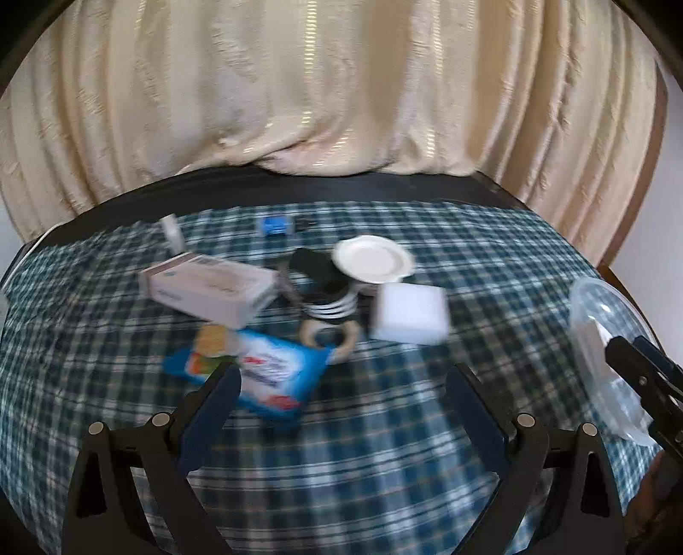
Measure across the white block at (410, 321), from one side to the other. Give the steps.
Real size ≈ 4.2 cm
Opposite edges: (408, 343), (415, 284)
Size in the image = √((415 − 408)² + (343 − 284)²) = 59 px
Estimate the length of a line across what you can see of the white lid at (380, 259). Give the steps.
Real size ≈ 6.9 cm
Opposite edges: (332, 259), (413, 259)
Size in the image = 413 − 332 = 81 px
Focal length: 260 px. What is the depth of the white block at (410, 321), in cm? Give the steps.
Depth = focal length × real size ÷ size in the image = 260 × 4.2 ÷ 59 = 18.5 cm
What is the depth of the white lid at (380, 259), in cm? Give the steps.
Depth = focal length × real size ÷ size in the image = 260 × 6.9 ÷ 81 = 22.1 cm
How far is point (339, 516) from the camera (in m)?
0.10
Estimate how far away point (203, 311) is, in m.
0.15
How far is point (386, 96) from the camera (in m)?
0.31
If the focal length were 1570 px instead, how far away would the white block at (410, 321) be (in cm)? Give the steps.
Depth = focal length × real size ÷ size in the image = 1570 × 4.2 ÷ 59 = 111.8 cm
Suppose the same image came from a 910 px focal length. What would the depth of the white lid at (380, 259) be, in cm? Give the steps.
Depth = focal length × real size ÷ size in the image = 910 × 6.9 ÷ 81 = 77.5 cm
